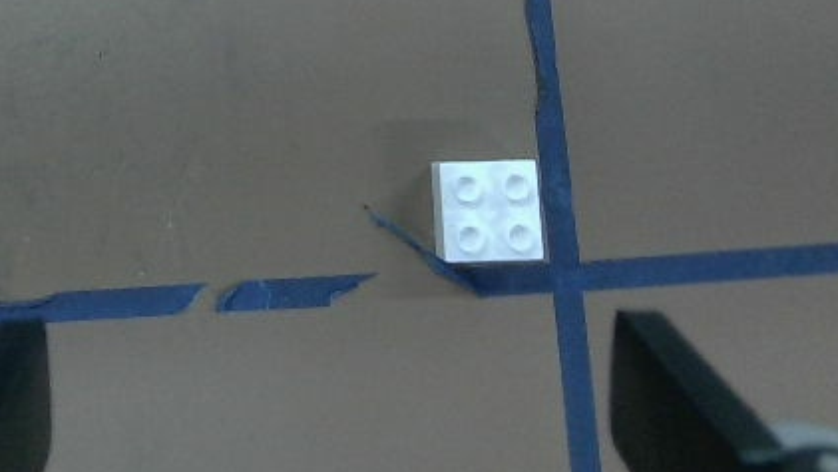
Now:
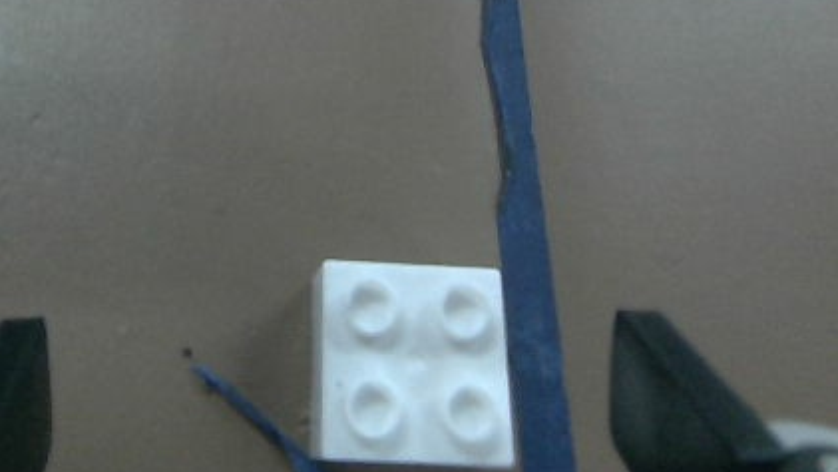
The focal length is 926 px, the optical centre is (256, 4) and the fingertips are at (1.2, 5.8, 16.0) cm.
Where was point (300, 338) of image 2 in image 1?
[426, 195]
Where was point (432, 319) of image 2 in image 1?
[500, 191]
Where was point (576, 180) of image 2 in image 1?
[583, 93]
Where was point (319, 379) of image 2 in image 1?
[440, 223]
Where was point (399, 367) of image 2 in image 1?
[483, 216]
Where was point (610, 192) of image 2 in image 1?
[604, 99]
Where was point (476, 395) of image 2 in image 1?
[523, 227]
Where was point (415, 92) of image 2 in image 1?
[483, 47]
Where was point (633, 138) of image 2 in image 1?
[620, 65]
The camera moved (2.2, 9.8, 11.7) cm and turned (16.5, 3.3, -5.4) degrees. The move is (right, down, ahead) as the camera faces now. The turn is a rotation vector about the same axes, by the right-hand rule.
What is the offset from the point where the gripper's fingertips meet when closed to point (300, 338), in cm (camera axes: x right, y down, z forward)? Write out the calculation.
In image 1: (426, 195)
Lens distortion: small
Without the rotation = (426, 195) rotated by (-16.5, -3.3, 5.4) degrees = (353, 511)
Disparity in y = 511 - 338 = 173 px
Pixels from centre = 511 - 4 = 507 px
Depth = (focal length * move down - pixels from centre * move ahead) / disparity = (926 * 9.8 - 507 * 11.7) / 173 = (9074.8 - 5931.9) / 173 = 3142.9 / 173 = 18.2 cm
Right of the camera = (x - centre x) * depth / focal length = (300 - 256) * 18.2 / 926 = 0.9 cm
Down from the camera = (y - centre y) * depth / focal length = (338 - 4) * 18.2 / 926 = 6.6 cm
From the fingertips = (right, down, depth) - fingertips = (0.9, 6.6, 18.2) - (1.2, 5.8, 16.0) = (-0.3, 0.8, 2.2) cm
Is that point where the fingertips would close? no
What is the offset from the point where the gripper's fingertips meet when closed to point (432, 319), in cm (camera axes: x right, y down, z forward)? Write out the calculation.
In image 1: (500, 191)
Lens distortion: small
Without the rotation = (500, 191) rotated by (-16.5, -3.3, 5.4) degrees = (434, 512)
Disparity in y = 512 - 319 = 193 px
Pixels from centre = 512 - 4 = 508 px
Depth = (focal length * move down - pixels from centre * move ahead) / disparity = (926 * 9.8 - 508 * 11.7) / 193 = (9074.8 - 5943.6) / 193 = 3131.2 / 193 = 16.2 cm
Right of the camera = (x - centre x) * depth / focal length = (432 - 256) * 16.2 / 926 = 3.1 cm
Down from the camera = (y - centre y) * depth / focal length = (319 - 4) * 16.2 / 926 = 5.5 cm
From the fingertips = (right, down, depth) - fingertips = (3.1, 5.5, 16.2) - (1.2, 5.8, 16.0) = (1.9, -0.3, 0.2) cm
Is that point where the fingertips would close? yes
